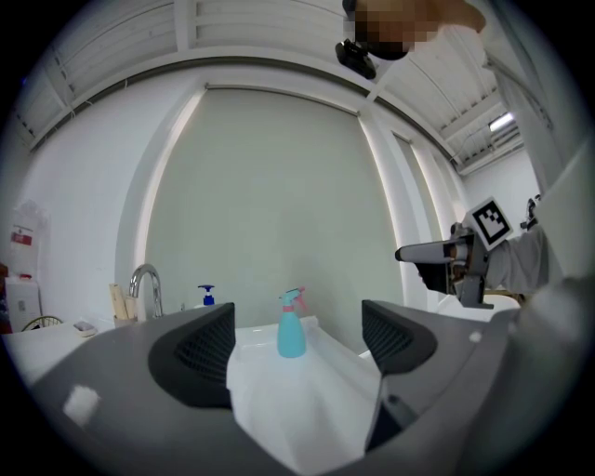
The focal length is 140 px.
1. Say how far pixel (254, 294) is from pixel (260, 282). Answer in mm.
60
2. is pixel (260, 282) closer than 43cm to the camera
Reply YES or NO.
NO
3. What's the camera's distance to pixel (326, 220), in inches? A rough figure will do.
30
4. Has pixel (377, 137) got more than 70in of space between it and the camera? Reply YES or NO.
NO
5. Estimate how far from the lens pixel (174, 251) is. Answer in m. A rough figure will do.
0.50
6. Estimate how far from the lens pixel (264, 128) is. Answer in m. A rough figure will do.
0.81
